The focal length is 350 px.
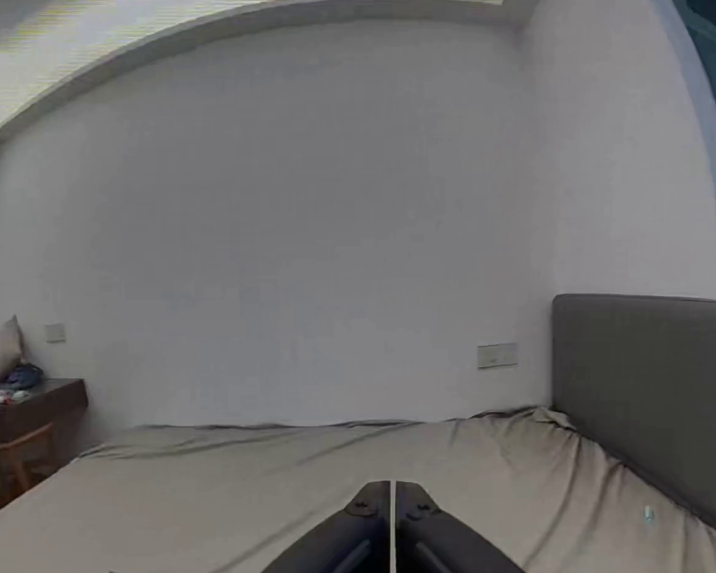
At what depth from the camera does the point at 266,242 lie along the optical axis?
1.40 meters

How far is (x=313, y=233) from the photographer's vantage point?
1389mm

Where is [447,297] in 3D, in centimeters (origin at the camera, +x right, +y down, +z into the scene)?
(35.3, 4.1, 136.3)

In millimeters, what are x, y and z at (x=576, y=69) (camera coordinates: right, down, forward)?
(791, -875, 1016)

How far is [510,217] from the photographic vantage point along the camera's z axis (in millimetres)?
1358

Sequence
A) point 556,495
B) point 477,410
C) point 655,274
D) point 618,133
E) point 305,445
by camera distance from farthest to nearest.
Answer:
point 477,410
point 305,445
point 618,133
point 655,274
point 556,495

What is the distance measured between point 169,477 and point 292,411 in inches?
22.98

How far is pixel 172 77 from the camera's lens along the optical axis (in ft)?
4.70

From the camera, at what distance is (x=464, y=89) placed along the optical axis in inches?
54.29

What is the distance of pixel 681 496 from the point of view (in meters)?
0.48

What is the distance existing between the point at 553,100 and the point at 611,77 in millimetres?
428

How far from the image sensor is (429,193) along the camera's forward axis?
4.510 feet

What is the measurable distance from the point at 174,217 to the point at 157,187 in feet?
0.62

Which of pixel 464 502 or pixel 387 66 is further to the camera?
pixel 387 66

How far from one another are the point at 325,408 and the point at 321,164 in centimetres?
99.7

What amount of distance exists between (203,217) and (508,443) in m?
1.49

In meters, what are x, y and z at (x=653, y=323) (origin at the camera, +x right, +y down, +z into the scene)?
(0.765, 0.066, 0.693)

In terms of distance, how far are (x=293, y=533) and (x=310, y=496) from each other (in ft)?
0.54

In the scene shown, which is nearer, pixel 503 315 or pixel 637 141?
pixel 637 141

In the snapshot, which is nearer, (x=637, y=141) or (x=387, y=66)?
(x=637, y=141)

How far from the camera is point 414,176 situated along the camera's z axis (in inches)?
54.28

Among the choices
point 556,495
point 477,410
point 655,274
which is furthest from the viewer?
point 477,410

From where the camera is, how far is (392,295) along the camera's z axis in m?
1.37
